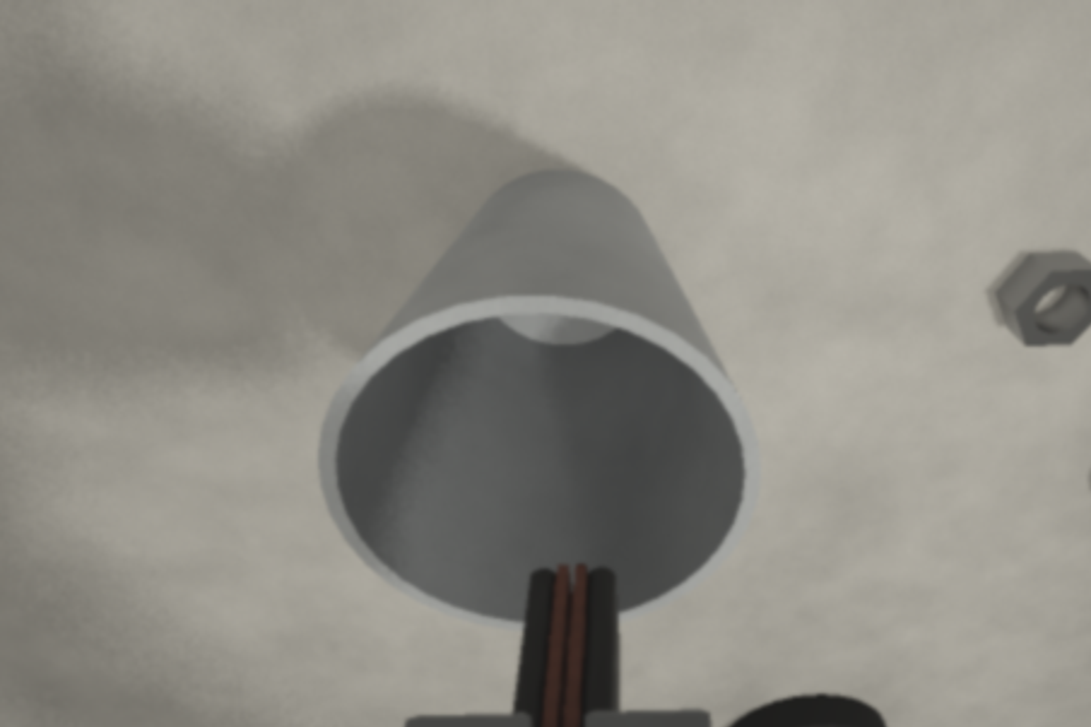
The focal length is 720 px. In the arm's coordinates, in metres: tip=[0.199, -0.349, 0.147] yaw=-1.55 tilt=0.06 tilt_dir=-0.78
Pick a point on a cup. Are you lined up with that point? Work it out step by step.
Cup: at (543, 417)
Spot straight below the gripper: (583, 259)
Offset right in the picture ≈ -0.014 m
Offset up in the picture ≈ -0.033 m
Picture right, in the arm's axes = (cos(yaw), sin(yaw)) = (cos(-1.55), sin(-1.55)) = (0.021, -1.000)
Picture up, in the arm's axes = (-sin(yaw), cos(yaw)) = (1.000, 0.021)
Move = offset right × picture right + offset up × picture up = -0.014 × (0.021, -1.000) + (-0.033) × (1.000, 0.021) = (-0.033, 0.013) m
New position = tip + move = (0.199, -0.349) + (-0.033, 0.013) = (0.166, -0.336) m
Length of the move = √((-0.033)² + 0.013²) = 0.035 m
Lined up (within 0.02 m)? 0.035 ≥ 0.02, so no
